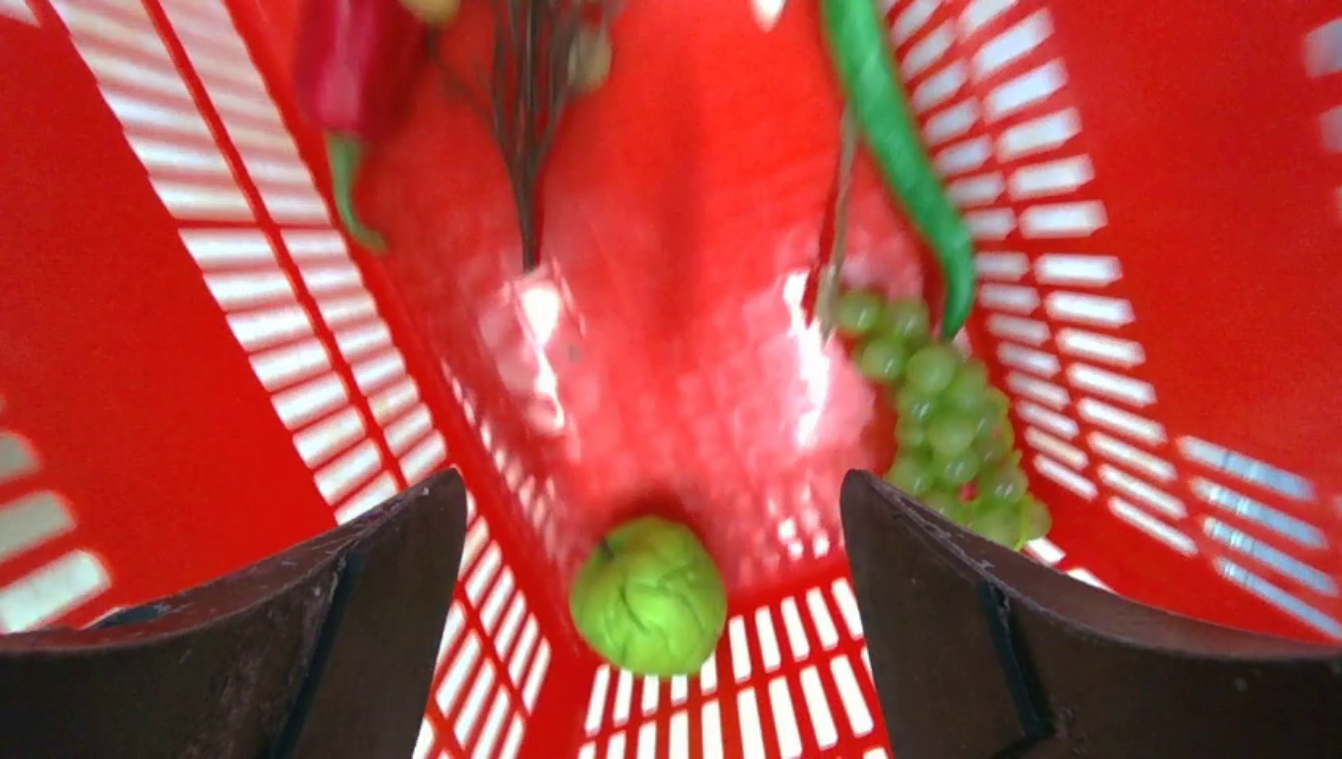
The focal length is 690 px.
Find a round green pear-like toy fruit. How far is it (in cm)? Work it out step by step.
Location: (649, 593)
Endpoints: (592, 552), (716, 645)
Apparent size = sqrt((716 - 592)^2 + (645 - 552)^2) = 155 px
Real size ≈ 7.0 cm
Distance from the camera = focal length * real size / apparent size = 690 * 7.0 / 155 = 31.2 cm
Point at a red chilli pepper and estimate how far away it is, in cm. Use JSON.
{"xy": [361, 35], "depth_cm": 26.9}
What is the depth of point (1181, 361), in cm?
20.4
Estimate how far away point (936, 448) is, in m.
0.286
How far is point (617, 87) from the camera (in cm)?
30.6
